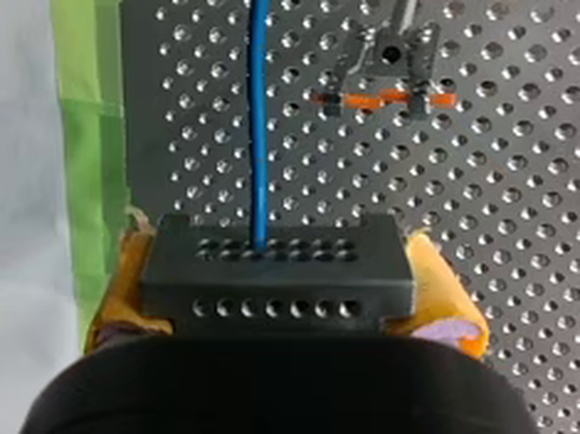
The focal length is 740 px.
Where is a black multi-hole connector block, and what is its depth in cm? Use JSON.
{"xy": [329, 282], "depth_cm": 11.1}
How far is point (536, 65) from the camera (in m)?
0.363
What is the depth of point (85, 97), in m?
0.434
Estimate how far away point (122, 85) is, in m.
0.424
